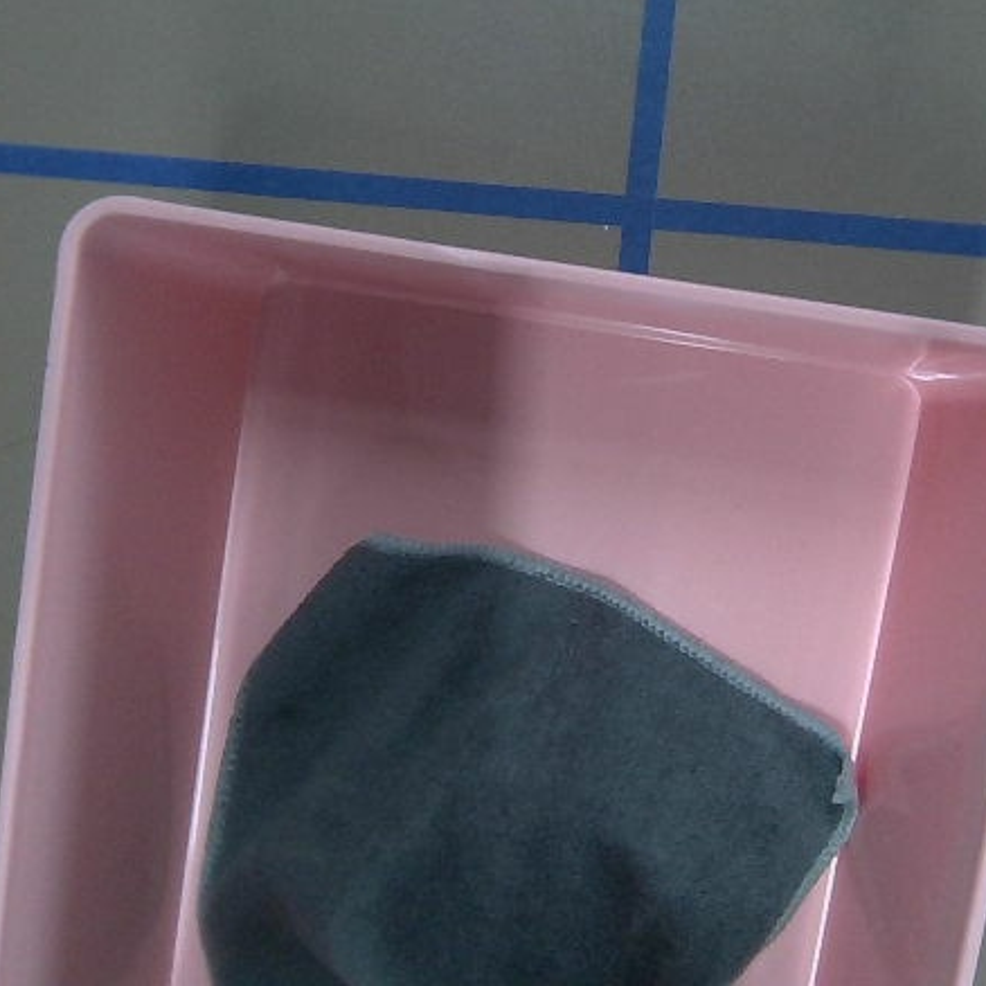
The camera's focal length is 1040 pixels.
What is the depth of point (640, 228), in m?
0.339
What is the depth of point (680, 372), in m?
0.338
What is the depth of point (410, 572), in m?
0.349
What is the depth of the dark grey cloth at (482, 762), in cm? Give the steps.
True size ≈ 21.1 cm
Edge pixels: (226, 762), (847, 762)
Apparent size = 847 - 226 = 621 px
Depth = focal length × true size / apparent size = 1040 × 21.1 / 621 = 35.3 cm
